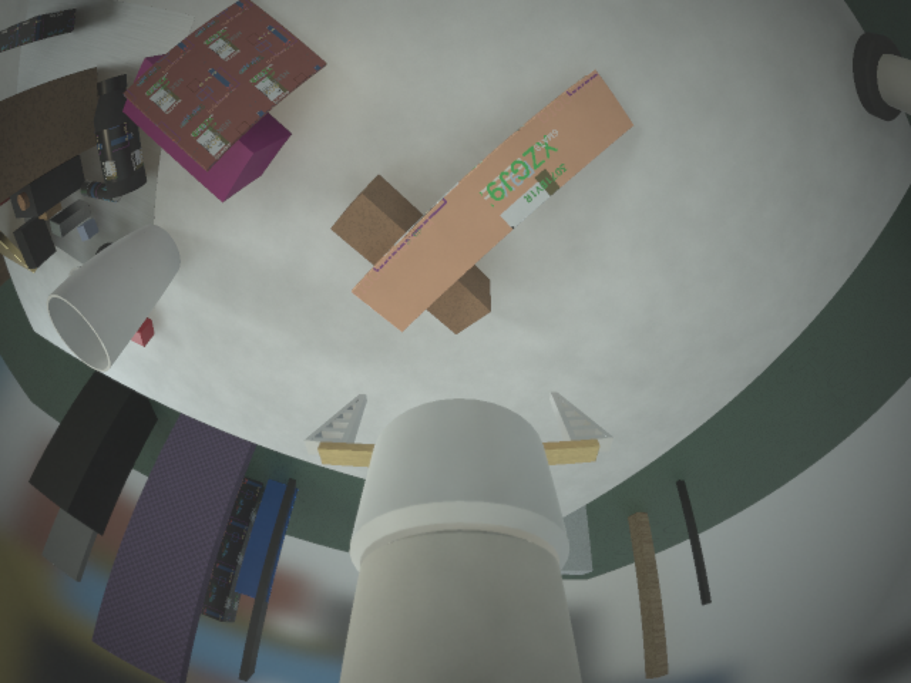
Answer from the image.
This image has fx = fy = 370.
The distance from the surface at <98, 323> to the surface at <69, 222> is 19.2 centimeters.
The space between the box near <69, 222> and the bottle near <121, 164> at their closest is 9.7 centimeters.
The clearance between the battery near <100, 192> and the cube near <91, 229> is 3.7 centimeters.
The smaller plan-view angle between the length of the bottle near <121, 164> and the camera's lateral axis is 81 deg.
